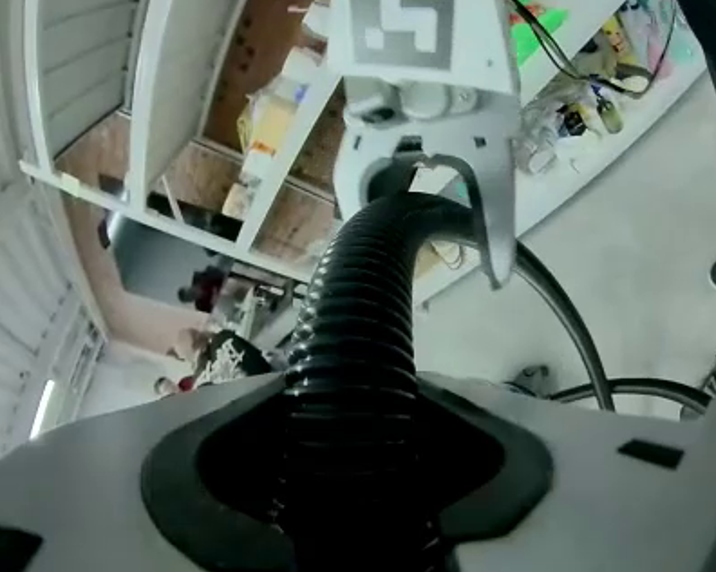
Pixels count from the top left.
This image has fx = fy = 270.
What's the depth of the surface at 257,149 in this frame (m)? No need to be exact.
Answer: In camera coordinates, the surface at 257,149 has a depth of 0.73m.
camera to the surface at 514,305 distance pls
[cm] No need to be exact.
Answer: The surface at 514,305 lies at roughly 110cm from the camera.
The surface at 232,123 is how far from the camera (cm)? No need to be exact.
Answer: The surface at 232,123 has a depth from the camera of 116cm.
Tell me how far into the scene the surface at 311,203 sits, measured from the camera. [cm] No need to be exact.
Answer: The surface at 311,203 has a depth from the camera of 167cm.
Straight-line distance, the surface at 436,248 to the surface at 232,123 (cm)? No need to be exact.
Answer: The surface at 232,123 lies at a distance from the surface at 436,248 of about 120cm.
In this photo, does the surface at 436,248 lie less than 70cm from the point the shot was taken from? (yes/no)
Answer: no
